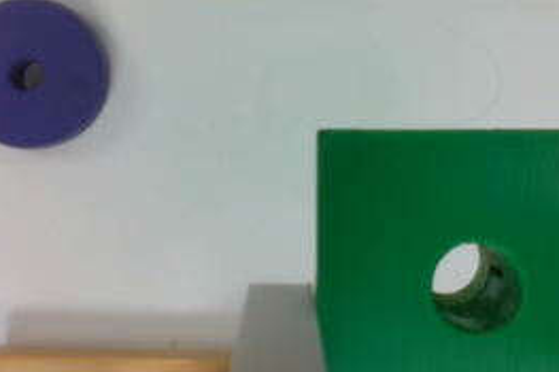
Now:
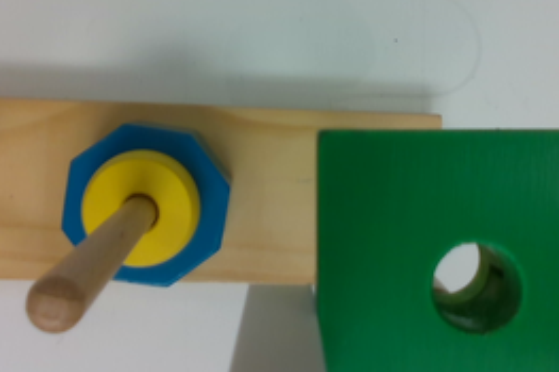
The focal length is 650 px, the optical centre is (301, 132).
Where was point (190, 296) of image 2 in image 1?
out of view
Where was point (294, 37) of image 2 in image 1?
hidden
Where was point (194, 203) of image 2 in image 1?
out of view
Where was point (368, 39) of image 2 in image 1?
hidden
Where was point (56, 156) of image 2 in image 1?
out of view
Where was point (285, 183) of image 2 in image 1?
out of view
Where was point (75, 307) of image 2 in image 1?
out of view
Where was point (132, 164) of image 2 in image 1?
out of view
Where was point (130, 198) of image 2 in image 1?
out of view
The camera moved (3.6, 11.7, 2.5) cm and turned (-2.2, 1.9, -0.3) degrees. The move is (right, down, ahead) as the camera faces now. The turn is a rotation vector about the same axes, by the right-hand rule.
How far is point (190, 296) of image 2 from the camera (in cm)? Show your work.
Match in image 1: out of view, so can't triangulate
Depth by eye ≈ 33.9 cm
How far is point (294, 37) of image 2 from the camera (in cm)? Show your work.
Match in image 1: hidden, so can't triangulate
Depth by eye ≈ 33.5 cm
